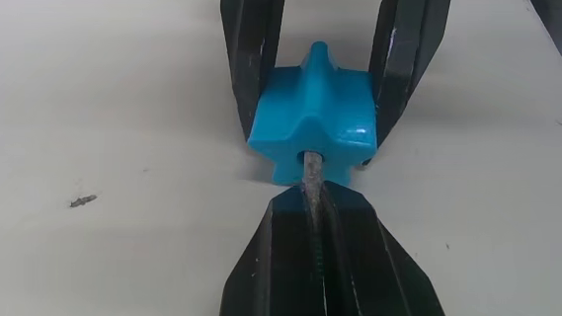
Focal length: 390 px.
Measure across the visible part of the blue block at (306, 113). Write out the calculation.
True size ≈ 3.4 cm
Opposite edges: (255, 113), (376, 113)
Apparent size = 376 - 255 = 121 px
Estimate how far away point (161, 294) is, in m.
0.10
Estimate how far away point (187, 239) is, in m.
0.11
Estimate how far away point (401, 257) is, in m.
0.07
